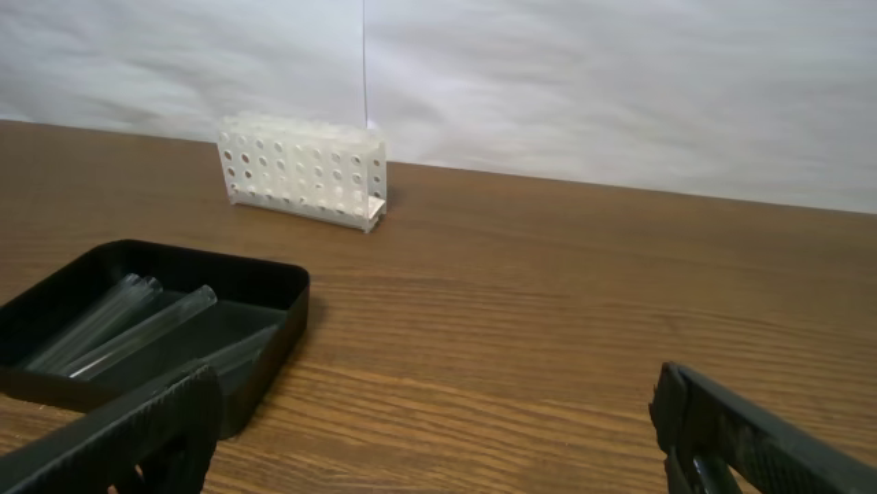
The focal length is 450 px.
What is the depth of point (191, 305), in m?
0.36
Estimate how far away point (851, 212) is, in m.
0.59
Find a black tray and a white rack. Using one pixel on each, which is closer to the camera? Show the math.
Black tray: pixel (261, 287), depth ≈ 36.0 cm
White rack: pixel (303, 166), depth ≈ 46.5 cm
Compare the depths: 36.0 < 46.5
Closer to the camera: black tray
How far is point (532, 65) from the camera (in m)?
0.55
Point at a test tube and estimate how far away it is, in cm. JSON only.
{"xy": [89, 365], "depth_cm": 30.8}
